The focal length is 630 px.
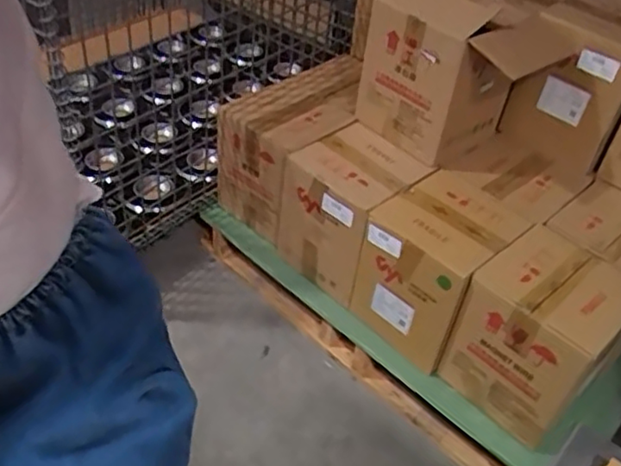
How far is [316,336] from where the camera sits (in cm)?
136.3

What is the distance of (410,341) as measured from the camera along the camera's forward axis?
1.209 meters

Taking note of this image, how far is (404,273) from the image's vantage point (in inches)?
44.65

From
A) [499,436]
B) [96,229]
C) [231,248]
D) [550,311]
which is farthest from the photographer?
[231,248]

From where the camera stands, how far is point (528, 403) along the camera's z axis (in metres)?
1.077

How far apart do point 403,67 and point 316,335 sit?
0.584m

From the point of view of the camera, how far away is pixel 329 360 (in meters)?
1.345

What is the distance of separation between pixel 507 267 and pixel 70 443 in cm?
90.0

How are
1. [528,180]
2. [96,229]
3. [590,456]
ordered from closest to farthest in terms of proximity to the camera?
1. [96,229]
2. [590,456]
3. [528,180]

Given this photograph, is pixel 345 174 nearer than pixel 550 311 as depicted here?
No

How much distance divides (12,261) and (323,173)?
97.8cm

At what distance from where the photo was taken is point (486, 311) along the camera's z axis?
1.059 m

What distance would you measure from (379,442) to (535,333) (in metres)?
0.396

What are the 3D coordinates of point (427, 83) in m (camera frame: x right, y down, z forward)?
(0.214, -0.274, 1.153)

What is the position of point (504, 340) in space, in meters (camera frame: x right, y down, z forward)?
(0.325, 0.180, 1.057)

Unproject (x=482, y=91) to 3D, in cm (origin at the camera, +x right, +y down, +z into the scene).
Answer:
(33.4, -27.5, 122.1)

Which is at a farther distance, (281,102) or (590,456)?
(281,102)

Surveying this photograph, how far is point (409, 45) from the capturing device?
1.144m

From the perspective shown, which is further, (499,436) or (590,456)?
(499,436)

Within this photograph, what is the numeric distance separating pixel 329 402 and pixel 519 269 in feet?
1.567

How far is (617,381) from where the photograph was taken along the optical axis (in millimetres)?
1329

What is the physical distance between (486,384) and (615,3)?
2.570 ft

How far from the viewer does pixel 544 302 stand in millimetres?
1013
